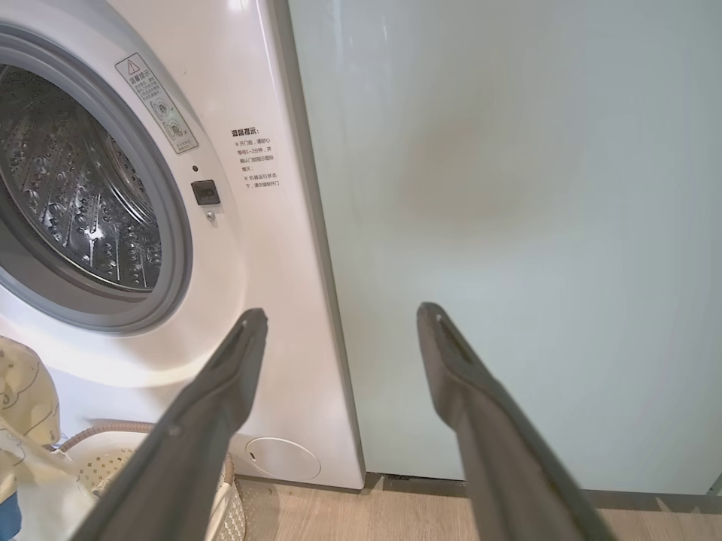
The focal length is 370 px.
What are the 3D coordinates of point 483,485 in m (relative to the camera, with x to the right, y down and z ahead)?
(0.022, 0.039, 0.067)

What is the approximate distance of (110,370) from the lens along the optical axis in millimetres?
477

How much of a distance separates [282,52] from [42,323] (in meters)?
0.480

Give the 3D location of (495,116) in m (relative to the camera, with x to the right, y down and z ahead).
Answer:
(0.089, -0.102, 0.247)

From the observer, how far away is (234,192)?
11.69 inches

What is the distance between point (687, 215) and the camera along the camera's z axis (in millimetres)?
267

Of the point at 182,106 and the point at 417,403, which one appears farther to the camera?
the point at 417,403

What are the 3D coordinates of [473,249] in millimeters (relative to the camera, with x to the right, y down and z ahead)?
(89, -16, 300)

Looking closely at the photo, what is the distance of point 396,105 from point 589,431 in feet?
1.268

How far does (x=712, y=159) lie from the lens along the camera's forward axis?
24.6 cm

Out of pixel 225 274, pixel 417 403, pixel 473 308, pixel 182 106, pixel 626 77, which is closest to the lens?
pixel 626 77

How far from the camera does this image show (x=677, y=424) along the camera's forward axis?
37.5 centimetres

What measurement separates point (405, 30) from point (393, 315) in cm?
22.4

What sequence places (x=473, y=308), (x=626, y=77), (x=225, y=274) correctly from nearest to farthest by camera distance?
(x=626, y=77) < (x=473, y=308) < (x=225, y=274)

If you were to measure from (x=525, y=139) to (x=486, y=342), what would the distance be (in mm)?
183

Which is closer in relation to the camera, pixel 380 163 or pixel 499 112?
pixel 499 112

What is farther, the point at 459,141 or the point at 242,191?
the point at 242,191

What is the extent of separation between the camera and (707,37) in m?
0.212

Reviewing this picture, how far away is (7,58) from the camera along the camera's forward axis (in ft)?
0.915

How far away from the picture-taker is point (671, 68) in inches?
8.75

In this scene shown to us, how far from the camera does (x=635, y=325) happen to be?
32.0cm

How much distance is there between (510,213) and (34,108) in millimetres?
514

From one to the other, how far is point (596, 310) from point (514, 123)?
17.7 cm
